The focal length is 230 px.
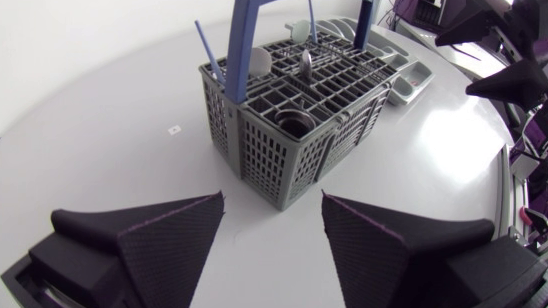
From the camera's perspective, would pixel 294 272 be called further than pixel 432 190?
No

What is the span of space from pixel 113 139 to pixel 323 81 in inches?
12.71

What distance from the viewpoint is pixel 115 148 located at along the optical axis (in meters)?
0.288

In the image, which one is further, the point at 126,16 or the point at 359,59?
the point at 126,16

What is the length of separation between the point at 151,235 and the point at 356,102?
0.649 ft

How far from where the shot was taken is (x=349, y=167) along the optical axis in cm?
30.4

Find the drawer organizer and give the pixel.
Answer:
[410,77]

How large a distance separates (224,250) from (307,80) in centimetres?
19.1

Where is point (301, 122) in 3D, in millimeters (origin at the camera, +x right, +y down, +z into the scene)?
(22, -25, 177)

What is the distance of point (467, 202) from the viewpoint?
270 millimetres

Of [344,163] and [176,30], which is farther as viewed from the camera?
[176,30]

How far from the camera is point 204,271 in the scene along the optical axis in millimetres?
201

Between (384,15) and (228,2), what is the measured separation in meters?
1.204

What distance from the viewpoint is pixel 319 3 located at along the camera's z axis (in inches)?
35.57

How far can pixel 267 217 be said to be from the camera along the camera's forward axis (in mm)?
249

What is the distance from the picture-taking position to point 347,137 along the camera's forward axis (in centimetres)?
25.9

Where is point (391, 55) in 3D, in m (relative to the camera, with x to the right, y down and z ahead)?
(0.303, -0.251, 0.489)

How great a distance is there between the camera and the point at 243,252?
0.722 feet
